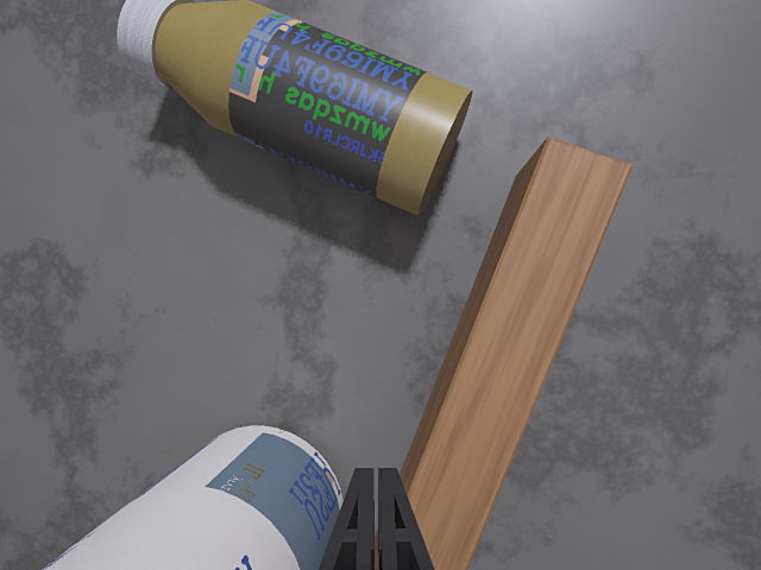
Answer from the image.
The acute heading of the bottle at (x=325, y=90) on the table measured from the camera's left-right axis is 24 degrees.
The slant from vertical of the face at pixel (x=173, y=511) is 0 degrees.
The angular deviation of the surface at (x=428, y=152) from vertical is 77 degrees.
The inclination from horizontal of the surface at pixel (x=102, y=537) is 90 degrees.
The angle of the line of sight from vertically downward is 8 degrees.
